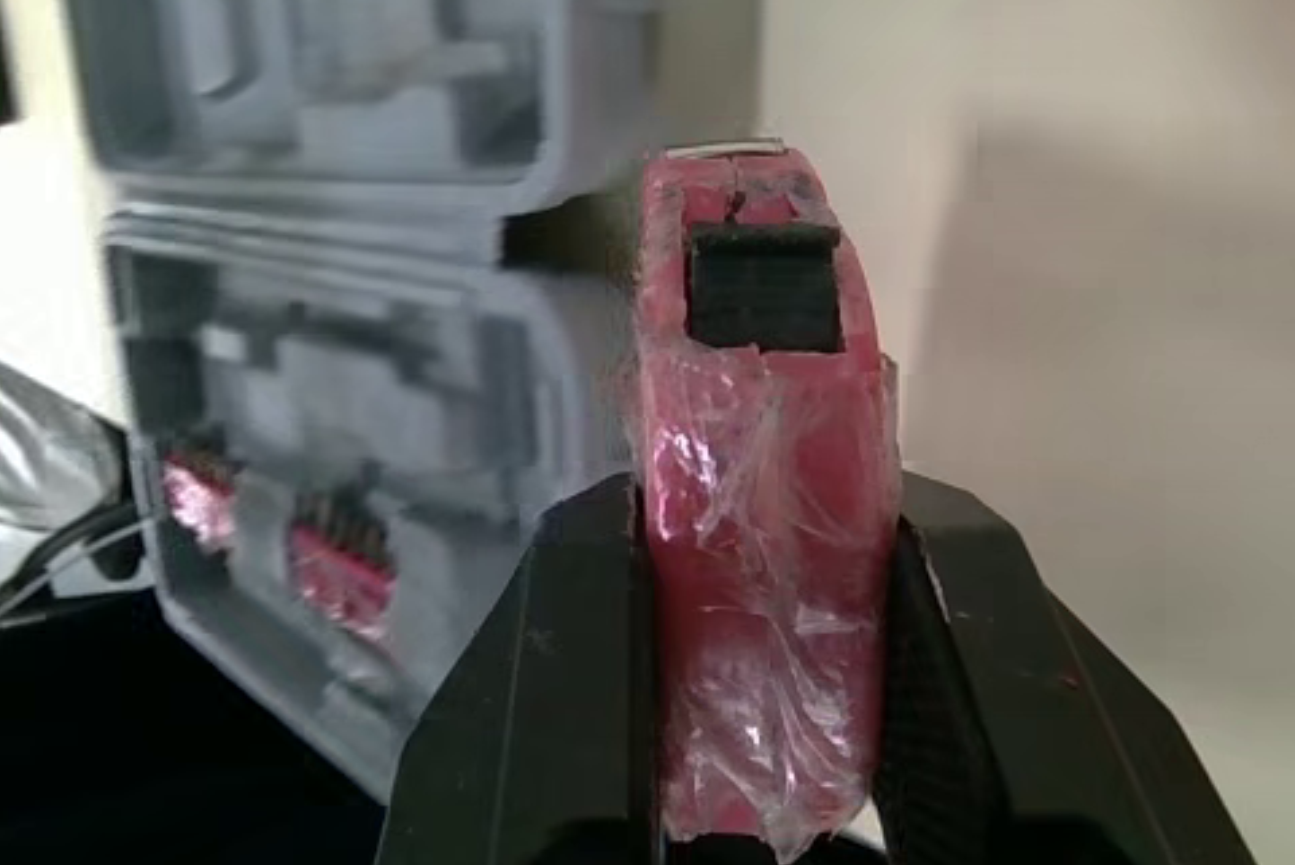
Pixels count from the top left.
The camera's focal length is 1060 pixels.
I need the width of the pink tape measure. Answer: 0.7 inches.
In this picture, how far from the camera is the pink tape measure? Answer: 3.0 inches.
